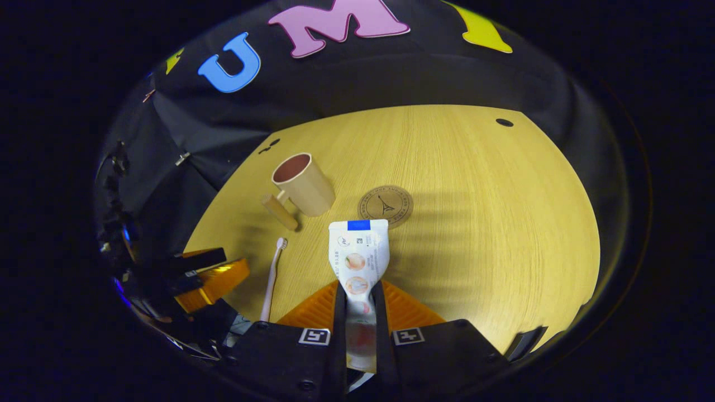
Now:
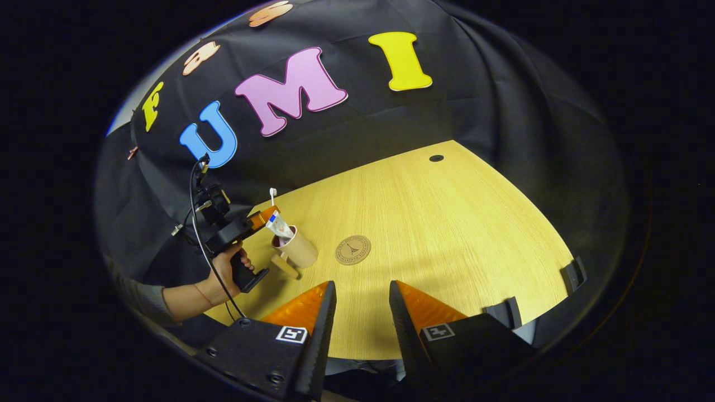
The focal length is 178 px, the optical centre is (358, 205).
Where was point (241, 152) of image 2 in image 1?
[264, 74]
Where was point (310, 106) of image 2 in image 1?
[359, 32]
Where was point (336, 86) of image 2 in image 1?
[396, 18]
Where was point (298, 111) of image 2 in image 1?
[342, 35]
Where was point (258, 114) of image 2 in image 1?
[292, 37]
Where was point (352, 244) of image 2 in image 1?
[385, 198]
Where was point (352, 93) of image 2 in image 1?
[416, 29]
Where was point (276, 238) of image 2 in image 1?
[281, 169]
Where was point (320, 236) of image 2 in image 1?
[342, 175]
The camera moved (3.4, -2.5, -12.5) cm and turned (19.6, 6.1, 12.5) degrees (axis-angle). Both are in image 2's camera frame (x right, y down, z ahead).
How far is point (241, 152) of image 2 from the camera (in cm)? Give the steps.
In image 1: (264, 74)
Lens distortion: too large to triangulate
Depth ≈ 62.8 cm
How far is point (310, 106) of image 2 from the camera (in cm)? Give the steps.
In image 1: (359, 32)
Lens distortion: too large to triangulate
Depth ≈ 53.4 cm
